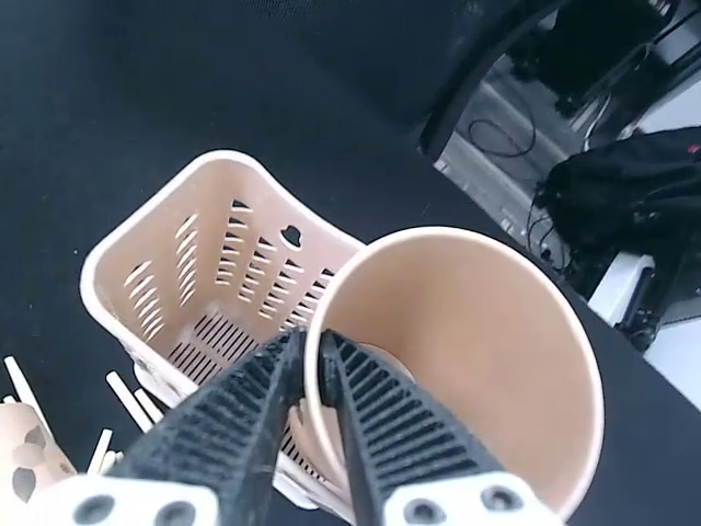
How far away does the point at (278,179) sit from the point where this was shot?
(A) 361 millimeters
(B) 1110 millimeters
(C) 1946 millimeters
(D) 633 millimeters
(A)
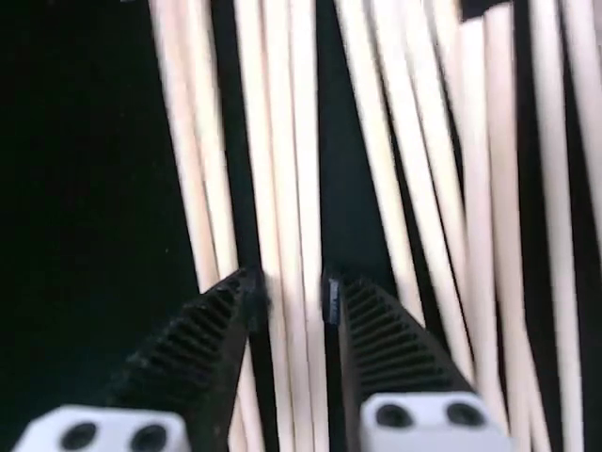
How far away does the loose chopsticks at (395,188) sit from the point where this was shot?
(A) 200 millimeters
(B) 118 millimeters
(B)
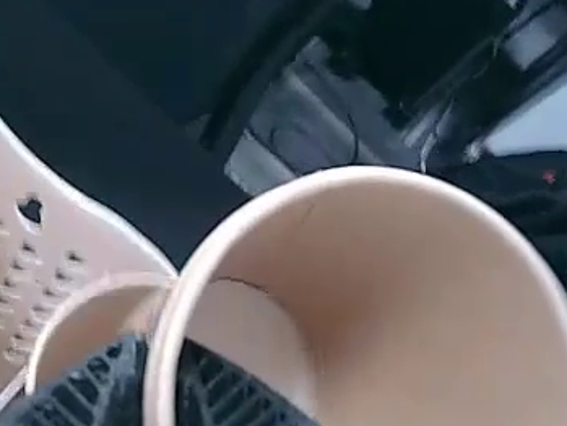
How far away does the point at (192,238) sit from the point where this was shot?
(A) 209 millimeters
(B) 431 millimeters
(B)
